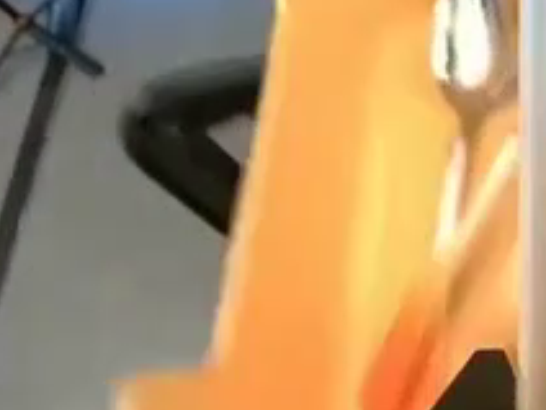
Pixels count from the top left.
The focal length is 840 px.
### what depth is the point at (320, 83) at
11 in

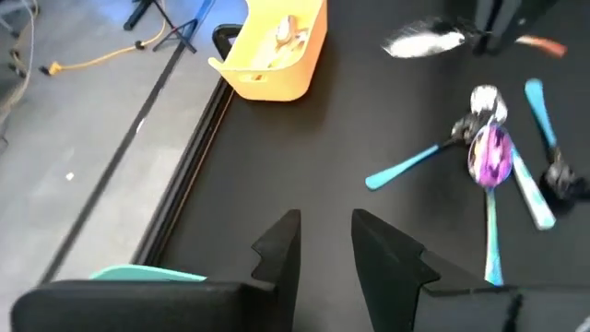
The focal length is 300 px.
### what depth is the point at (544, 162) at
13 in

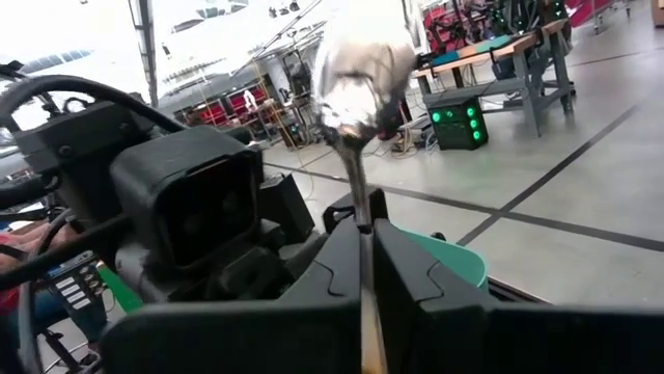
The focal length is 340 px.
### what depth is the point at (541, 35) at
107 in

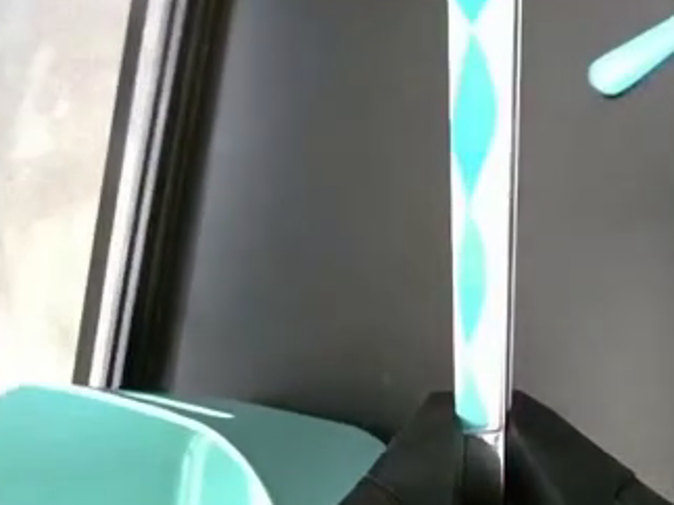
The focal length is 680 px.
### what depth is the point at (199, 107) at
17 in

